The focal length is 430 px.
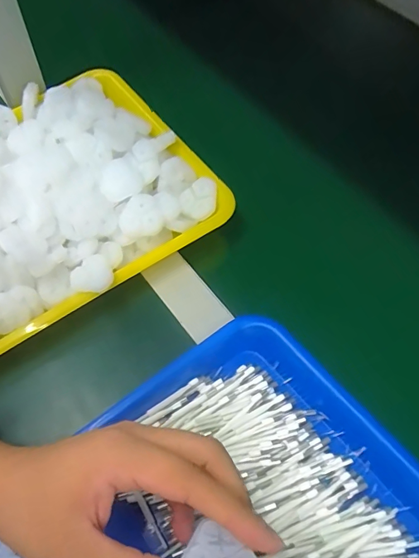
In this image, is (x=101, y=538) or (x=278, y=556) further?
(x=278, y=556)

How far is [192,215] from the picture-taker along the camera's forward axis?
0.401m

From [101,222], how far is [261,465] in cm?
22.8

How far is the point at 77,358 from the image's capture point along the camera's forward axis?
0.353 meters

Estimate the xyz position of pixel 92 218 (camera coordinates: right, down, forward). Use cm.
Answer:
(-9.9, -4.8, 35.7)

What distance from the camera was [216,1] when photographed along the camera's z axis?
88.2 centimetres

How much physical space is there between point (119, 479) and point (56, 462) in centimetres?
3.7

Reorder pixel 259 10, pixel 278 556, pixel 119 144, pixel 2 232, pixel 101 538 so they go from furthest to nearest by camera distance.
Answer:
pixel 259 10
pixel 119 144
pixel 2 232
pixel 278 556
pixel 101 538

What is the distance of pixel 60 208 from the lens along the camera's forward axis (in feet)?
1.178

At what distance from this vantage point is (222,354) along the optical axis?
1.092 ft

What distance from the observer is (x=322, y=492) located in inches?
11.14

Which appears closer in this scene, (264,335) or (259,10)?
(264,335)

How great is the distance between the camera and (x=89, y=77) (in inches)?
18.68

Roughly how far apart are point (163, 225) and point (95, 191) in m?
0.065

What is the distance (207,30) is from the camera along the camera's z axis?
93.1 centimetres

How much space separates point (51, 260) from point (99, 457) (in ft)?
0.651

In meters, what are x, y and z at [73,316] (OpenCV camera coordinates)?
(-0.115, 0.032, 0.344)

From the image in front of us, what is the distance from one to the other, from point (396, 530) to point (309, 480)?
6.0 cm

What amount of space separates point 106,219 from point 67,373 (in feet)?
0.449

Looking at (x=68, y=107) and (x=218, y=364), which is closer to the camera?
(x=218, y=364)

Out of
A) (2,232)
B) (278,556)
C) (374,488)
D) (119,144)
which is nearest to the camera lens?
(278,556)

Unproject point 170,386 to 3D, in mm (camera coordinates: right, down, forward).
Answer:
(-30, 81, 310)

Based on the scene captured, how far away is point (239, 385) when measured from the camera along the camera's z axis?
321mm
